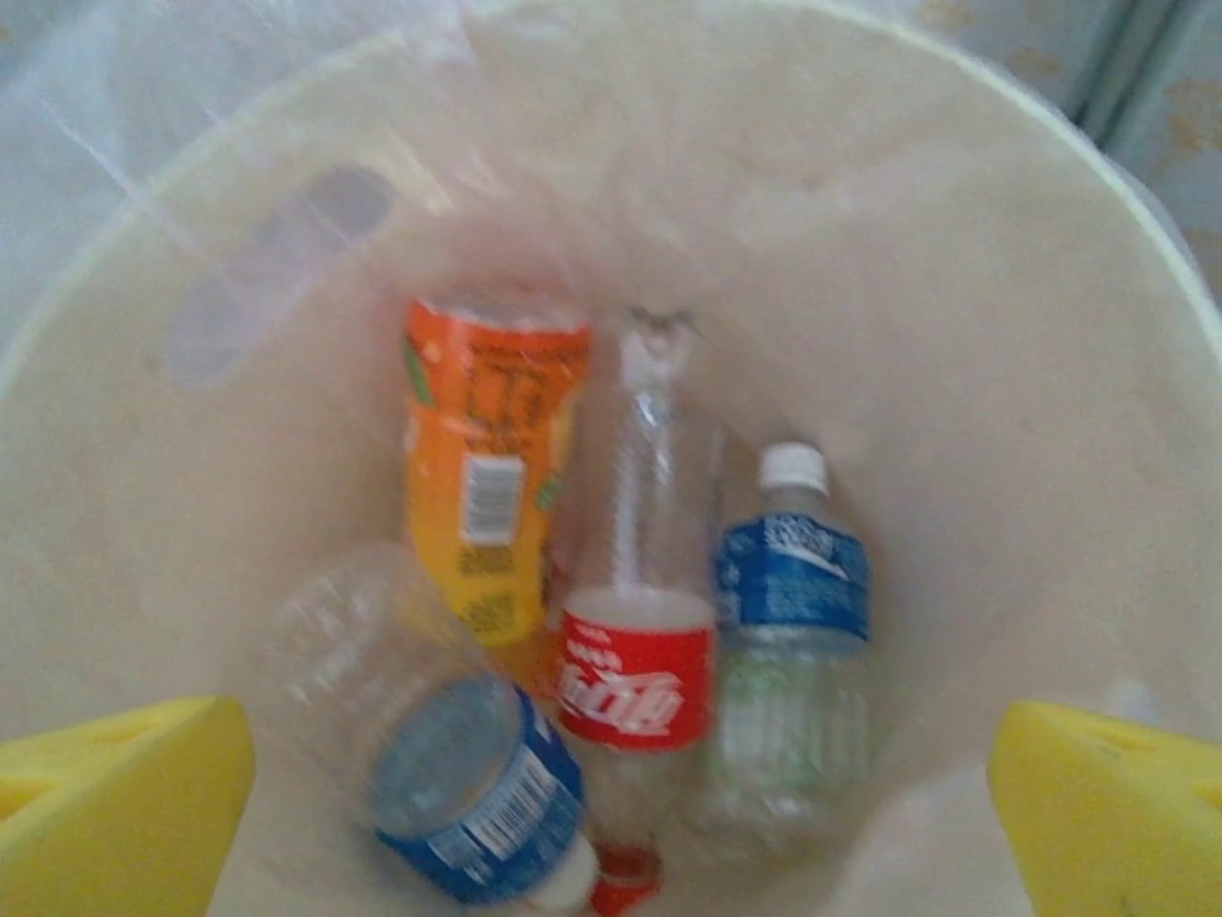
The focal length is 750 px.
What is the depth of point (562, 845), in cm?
24.8
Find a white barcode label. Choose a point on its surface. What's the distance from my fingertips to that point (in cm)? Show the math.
Where the fingertips would meet: pixel (621, 733), depth ≈ 9.3 cm
White barcode label: pixel (493, 476), depth ≈ 25.5 cm
Ahead = object depth - fingertip depth = 25.5 - 9.3 = 16.2 cm
Right of the fingertips ≈ -4.3 cm
Down from the fingertips ≈ -2.7 cm
Straight-line distance = √(ahead² + right² + down²) = √(16.2² + (-4.3)² + (-2.7)²) = 17.0 cm
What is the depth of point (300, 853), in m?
0.22
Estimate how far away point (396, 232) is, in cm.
23.8
